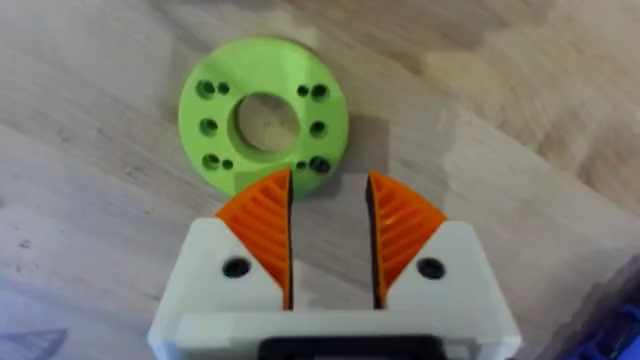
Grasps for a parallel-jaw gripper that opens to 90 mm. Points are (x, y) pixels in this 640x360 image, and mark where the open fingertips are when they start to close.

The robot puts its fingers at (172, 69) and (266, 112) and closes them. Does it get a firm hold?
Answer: Yes

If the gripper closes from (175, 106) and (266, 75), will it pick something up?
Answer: No

